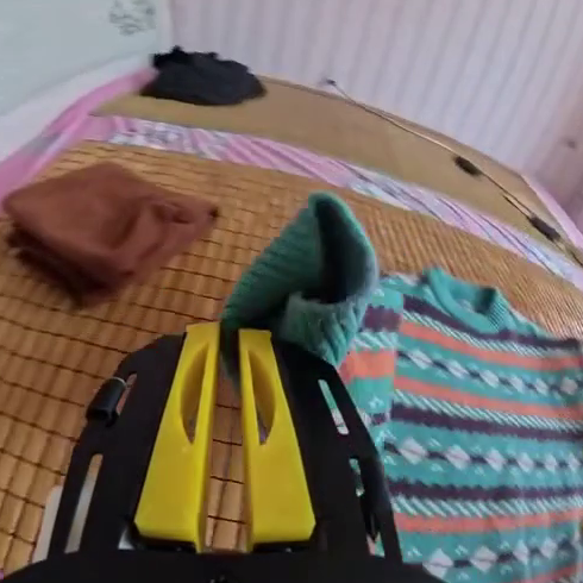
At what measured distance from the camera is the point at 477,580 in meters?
0.27

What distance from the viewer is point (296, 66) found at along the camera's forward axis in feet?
4.64

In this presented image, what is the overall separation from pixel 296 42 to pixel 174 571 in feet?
5.81

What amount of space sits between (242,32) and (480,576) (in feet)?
6.23

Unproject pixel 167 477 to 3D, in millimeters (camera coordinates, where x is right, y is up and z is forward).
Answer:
(-26, -40, 62)

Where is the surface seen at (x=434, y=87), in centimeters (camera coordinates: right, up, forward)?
(72.0, 98.6, 141.2)

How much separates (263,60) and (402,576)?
5.839 ft

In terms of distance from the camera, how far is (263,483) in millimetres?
66

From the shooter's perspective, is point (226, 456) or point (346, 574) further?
point (226, 456)

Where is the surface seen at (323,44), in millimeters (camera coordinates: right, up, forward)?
(185, 1141, 1338)

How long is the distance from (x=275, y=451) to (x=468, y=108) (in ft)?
6.27

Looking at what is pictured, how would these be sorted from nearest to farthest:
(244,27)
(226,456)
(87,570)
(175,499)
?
(87,570)
(175,499)
(226,456)
(244,27)

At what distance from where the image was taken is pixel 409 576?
4.5 cm

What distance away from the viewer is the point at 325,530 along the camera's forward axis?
0.188 ft

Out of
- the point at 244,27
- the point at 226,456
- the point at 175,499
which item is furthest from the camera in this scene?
the point at 244,27

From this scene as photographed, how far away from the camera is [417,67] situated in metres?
1.36

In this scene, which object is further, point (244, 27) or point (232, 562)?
point (244, 27)

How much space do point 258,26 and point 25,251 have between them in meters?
1.49

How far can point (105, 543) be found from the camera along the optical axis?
0.150ft

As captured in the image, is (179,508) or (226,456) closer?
(179,508)

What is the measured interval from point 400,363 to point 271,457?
0.42m

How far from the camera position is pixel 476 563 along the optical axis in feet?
0.93

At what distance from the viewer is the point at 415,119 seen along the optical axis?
5.026 feet
